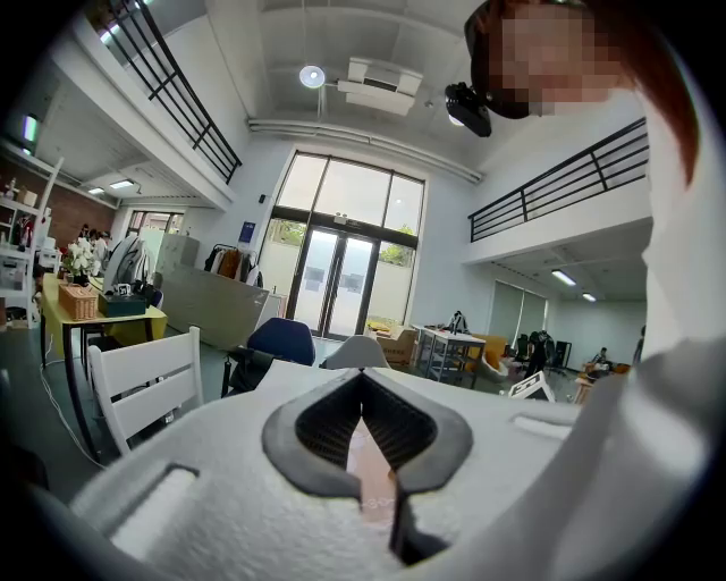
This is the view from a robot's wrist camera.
More than 20 ft between the camera and pixel column 489, row 328? Yes or no?
=> No.
How far are pixel column 480, row 360 and pixel column 212, row 244 from each other?
=> 18.4 ft.
Compute the depth of pixel column 361, row 194 in camera coordinates.
=> 12.9 ft.
